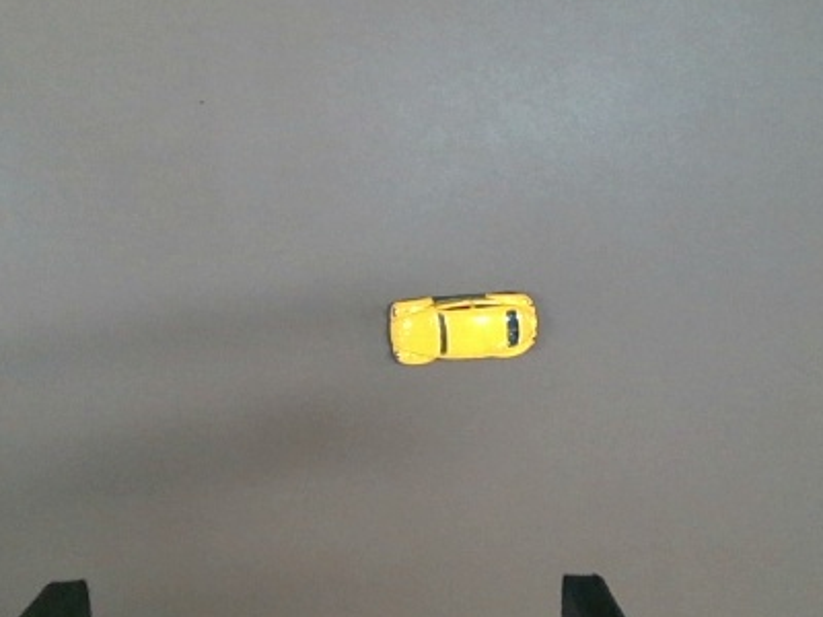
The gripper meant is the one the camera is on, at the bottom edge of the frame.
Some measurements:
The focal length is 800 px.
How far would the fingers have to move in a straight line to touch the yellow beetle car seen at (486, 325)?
approximately 41.9 cm
